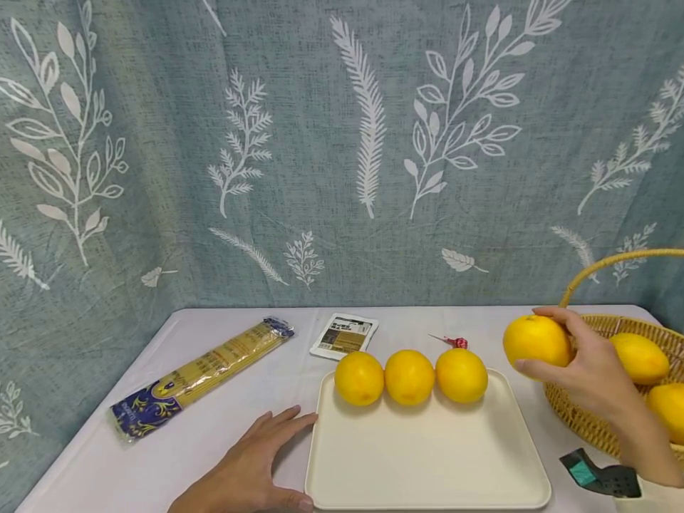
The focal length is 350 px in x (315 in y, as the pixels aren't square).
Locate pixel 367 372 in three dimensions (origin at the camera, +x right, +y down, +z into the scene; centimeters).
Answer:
(3.8, 19.1, 52.2)

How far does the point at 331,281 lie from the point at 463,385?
1.074ft

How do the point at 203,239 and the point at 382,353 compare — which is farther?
the point at 203,239

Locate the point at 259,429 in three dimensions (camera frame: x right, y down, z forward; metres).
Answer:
(-0.114, 0.265, 0.497)

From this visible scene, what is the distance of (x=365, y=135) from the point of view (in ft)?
1.742

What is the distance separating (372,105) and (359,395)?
465mm

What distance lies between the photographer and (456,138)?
52.9cm

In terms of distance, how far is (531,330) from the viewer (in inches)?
15.78

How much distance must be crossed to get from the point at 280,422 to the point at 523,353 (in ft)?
1.130

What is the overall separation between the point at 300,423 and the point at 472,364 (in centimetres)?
26.5

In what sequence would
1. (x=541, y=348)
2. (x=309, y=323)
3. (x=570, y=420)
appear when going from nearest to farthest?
(x=541, y=348), (x=570, y=420), (x=309, y=323)

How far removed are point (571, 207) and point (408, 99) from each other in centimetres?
34.9

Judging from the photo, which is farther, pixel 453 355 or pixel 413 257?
pixel 413 257

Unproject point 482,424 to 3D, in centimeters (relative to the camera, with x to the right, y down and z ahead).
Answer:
(20.2, 27.0, 49.6)

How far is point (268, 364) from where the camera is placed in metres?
0.618

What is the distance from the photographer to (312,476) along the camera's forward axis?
456 millimetres

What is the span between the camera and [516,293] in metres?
0.705

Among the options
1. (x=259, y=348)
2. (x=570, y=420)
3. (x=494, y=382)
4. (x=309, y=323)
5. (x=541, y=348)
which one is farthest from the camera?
(x=309, y=323)

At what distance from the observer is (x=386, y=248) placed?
653 millimetres

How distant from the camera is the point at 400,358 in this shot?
53.2cm

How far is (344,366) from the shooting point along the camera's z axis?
1.766 ft

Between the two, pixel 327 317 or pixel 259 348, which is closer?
pixel 259 348

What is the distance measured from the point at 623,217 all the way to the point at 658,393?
0.320 metres
